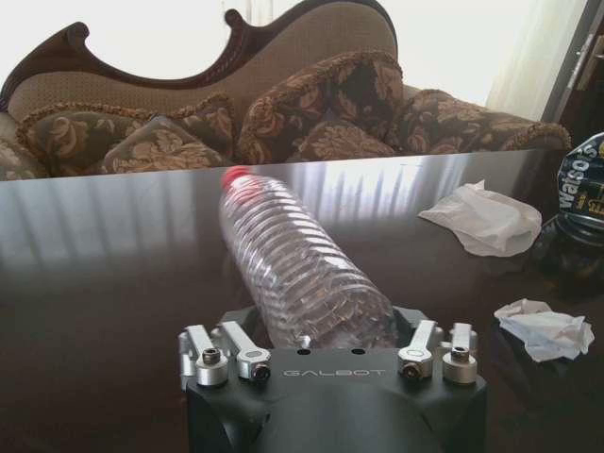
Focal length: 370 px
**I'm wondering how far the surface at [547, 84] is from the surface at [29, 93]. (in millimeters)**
2259

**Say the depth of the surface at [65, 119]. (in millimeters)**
1175

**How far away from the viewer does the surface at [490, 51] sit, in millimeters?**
2124

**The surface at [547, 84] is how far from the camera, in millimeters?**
1859

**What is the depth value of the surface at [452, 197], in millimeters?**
385

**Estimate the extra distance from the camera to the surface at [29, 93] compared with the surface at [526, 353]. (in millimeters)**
1038

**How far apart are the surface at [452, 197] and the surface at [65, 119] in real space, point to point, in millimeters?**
1245

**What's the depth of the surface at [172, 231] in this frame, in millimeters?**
340

